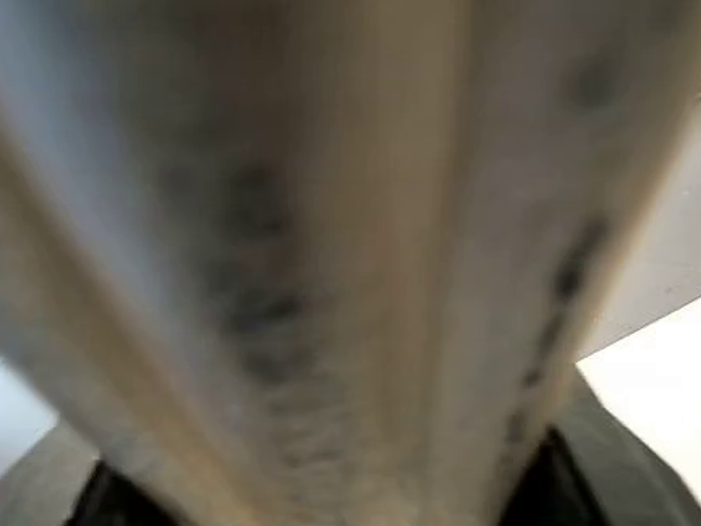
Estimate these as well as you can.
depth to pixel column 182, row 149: 33 mm
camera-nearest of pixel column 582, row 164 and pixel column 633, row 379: pixel column 582, row 164
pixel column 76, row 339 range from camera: 43 mm
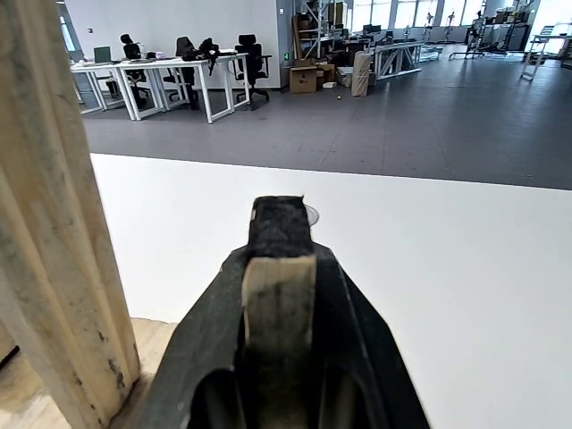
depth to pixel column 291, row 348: 61 mm
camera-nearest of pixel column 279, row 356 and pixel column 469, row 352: pixel column 279, row 356
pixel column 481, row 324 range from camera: 200 mm
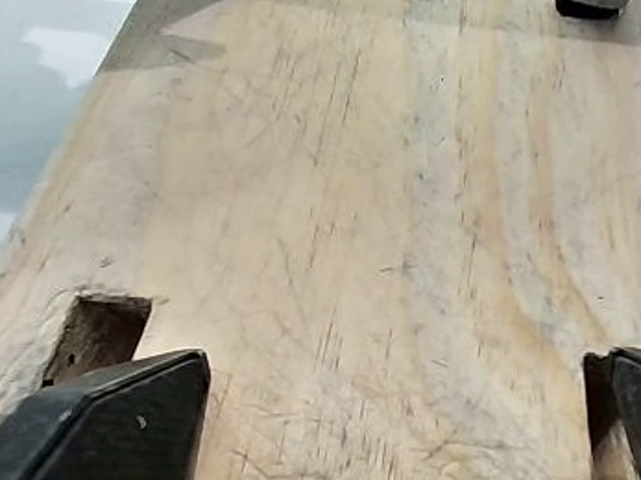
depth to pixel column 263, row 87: 138 mm
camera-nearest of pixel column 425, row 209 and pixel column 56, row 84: pixel column 425, row 209
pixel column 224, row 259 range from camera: 113 mm
